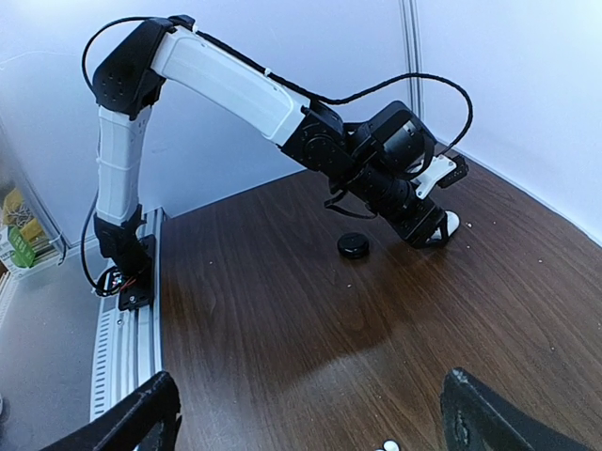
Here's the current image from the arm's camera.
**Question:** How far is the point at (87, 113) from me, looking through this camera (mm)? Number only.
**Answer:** 543

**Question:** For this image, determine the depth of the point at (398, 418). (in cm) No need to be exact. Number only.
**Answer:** 29

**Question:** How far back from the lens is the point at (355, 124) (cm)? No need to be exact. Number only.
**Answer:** 38

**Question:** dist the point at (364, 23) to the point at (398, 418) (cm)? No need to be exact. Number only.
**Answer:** 78

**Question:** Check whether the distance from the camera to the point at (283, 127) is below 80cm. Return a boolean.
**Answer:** true

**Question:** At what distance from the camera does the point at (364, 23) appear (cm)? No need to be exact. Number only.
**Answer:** 66

